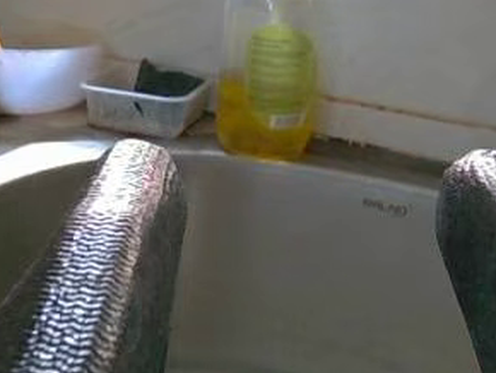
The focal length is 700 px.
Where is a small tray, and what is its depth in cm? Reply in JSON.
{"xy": [117, 106], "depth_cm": 48.8}
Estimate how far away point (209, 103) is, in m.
0.535
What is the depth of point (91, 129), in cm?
49.5
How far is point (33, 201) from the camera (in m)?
0.412
